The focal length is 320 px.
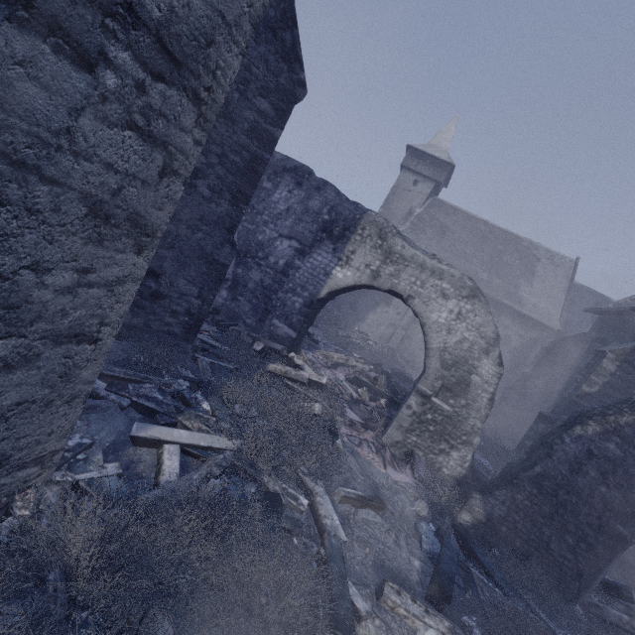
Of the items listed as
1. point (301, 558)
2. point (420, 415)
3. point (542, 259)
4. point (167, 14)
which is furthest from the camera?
point (542, 259)

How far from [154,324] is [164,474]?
298cm

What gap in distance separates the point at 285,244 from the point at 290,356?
2.75m

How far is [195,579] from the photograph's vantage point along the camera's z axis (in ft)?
7.53

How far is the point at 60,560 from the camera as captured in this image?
201 centimetres

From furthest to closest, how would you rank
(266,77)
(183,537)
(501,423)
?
(501,423) > (266,77) > (183,537)

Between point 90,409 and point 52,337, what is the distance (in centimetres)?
208

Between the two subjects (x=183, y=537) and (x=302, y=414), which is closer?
(x=183, y=537)

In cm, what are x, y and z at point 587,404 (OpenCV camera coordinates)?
(909, 292, 1067)

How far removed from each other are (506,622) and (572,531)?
209 cm

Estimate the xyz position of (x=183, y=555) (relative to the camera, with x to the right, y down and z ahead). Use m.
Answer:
(-0.99, 1.76, 2.35)

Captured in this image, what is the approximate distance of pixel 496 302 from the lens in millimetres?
22969

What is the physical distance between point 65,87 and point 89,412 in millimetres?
3286

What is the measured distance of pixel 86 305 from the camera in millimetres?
1968

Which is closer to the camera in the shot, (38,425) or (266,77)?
(38,425)

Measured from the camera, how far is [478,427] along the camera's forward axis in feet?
20.1

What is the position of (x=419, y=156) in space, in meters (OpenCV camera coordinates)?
(8.56, -13.57, 26.72)

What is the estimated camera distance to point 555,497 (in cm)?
482

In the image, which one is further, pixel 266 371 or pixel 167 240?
pixel 266 371

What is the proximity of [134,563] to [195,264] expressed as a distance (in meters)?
4.13

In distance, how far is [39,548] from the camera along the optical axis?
73.2 inches

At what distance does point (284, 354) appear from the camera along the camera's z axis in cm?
734

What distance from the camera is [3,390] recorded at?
5.90 feet
